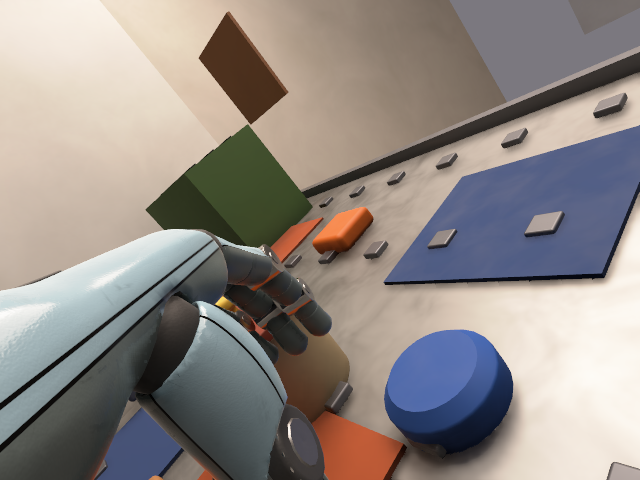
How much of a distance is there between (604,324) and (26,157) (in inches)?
47.23

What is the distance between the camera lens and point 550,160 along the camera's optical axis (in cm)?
40.2

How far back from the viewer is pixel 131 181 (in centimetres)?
114.5

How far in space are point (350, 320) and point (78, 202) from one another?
0.94 m

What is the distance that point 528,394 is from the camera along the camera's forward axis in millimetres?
227

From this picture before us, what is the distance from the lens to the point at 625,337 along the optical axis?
21.8cm

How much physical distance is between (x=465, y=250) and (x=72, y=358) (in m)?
0.35

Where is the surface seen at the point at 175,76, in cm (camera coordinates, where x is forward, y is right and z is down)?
(169.2, -57.9, -65.5)

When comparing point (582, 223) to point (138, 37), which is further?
point (138, 37)

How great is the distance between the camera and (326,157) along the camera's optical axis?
2.05 metres

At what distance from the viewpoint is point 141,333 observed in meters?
0.09

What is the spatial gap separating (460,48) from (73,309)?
3.06 m

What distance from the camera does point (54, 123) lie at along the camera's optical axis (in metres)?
1.06

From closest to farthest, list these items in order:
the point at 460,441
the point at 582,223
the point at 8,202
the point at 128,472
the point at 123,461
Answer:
the point at 460,441 < the point at 582,223 < the point at 128,472 < the point at 123,461 < the point at 8,202

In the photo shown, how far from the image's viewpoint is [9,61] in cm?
102.6

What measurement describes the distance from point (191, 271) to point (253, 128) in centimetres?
182.0

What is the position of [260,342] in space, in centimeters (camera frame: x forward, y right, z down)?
(24.0, -3.4, 5.8)

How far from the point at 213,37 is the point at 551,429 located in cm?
99.4

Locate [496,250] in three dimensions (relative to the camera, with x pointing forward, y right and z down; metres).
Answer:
(0.342, 0.143, 0.009)

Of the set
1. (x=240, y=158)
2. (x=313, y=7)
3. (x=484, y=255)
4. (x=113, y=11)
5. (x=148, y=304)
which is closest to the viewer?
(x=148, y=304)

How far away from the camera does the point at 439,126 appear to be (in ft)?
8.25

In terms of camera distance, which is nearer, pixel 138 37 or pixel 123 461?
pixel 123 461

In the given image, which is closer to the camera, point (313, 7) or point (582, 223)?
point (582, 223)
